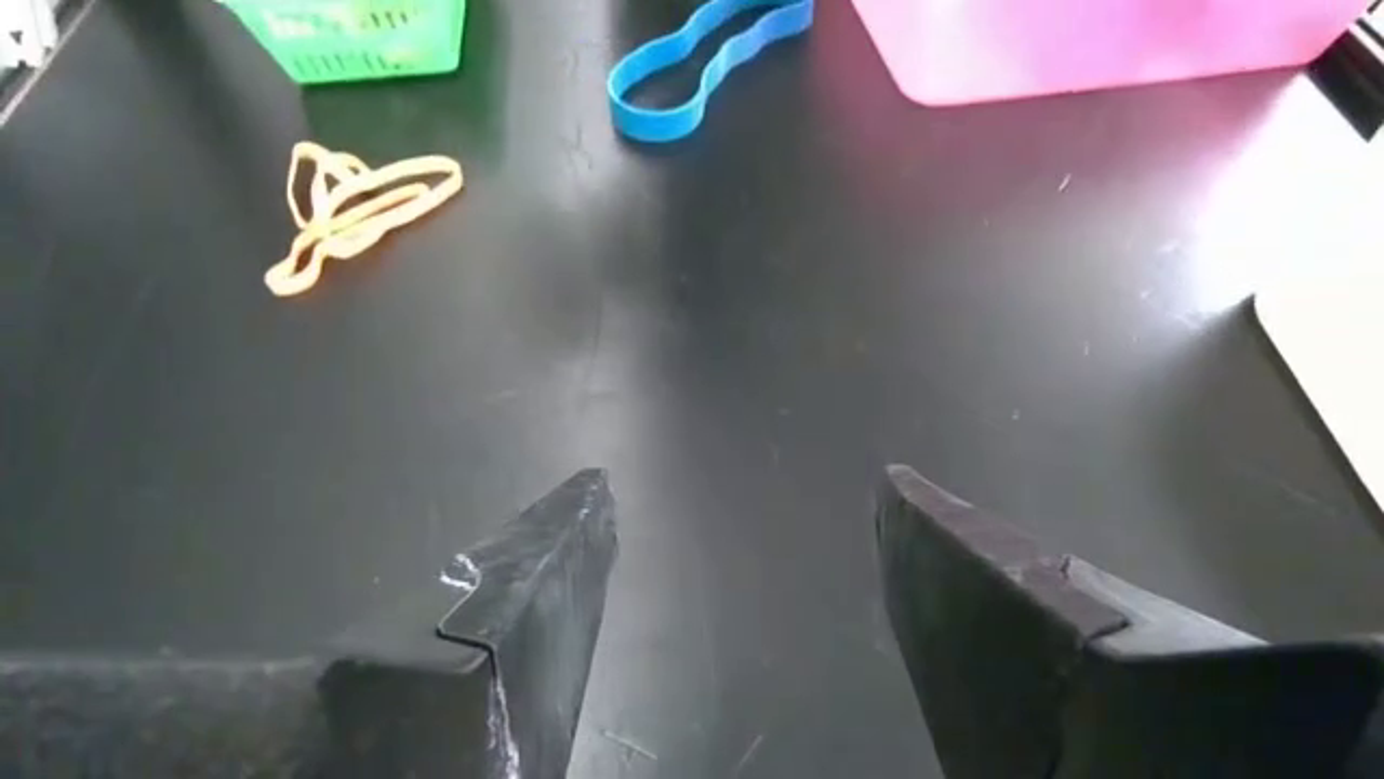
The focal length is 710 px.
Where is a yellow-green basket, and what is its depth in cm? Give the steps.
Position in the image: (334, 40)
Opposite edges: (260, 42), (461, 42)
Span in pixels = 461 − 260 = 201 px
True span ≈ 9.8 cm
Depth = focal length × true span ÷ span in pixels = 710 × 9.8 ÷ 201 = 34.6 cm
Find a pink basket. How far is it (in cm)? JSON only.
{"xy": [967, 50], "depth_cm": 33.1}
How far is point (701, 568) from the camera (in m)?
0.234
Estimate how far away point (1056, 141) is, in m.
0.347
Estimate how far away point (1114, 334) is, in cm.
28.3
